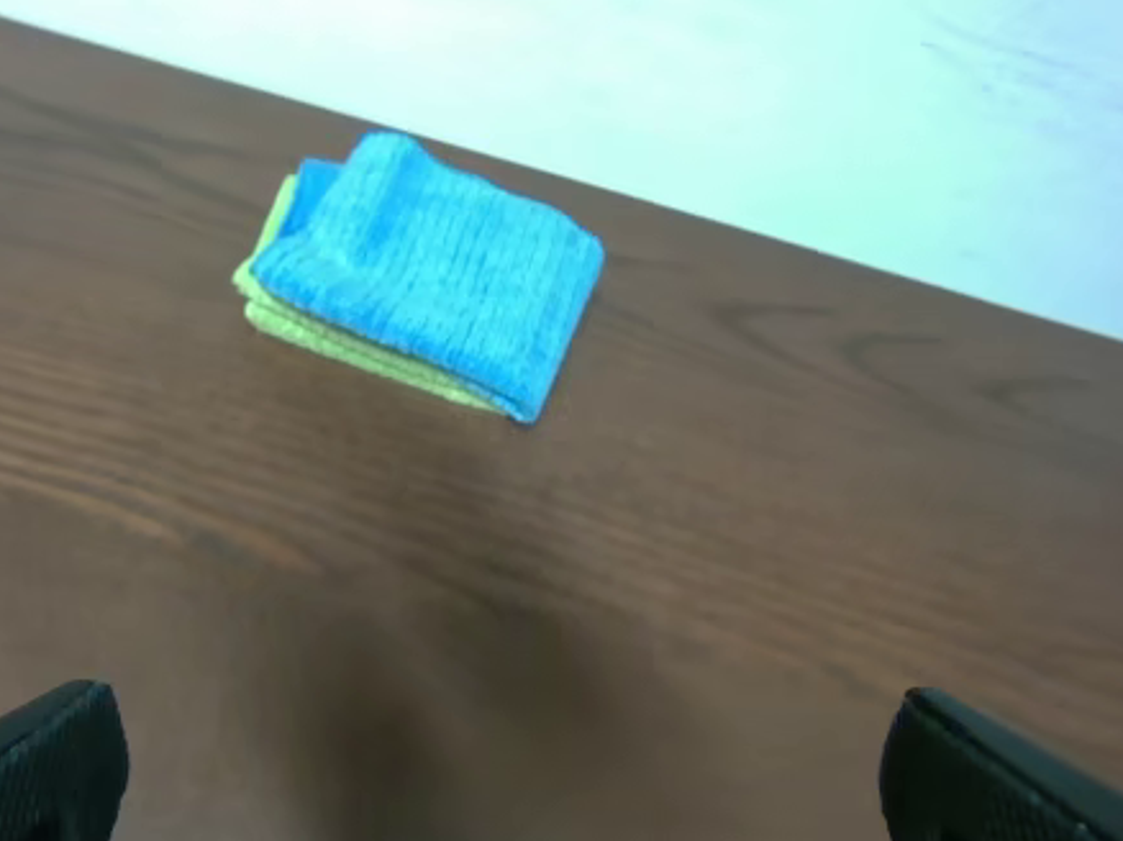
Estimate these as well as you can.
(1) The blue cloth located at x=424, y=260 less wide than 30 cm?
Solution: yes
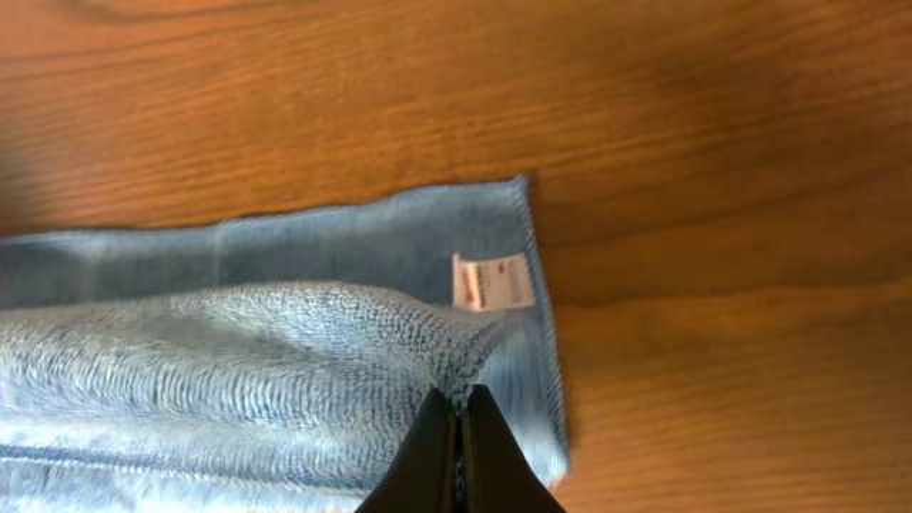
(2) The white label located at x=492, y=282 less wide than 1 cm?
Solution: no
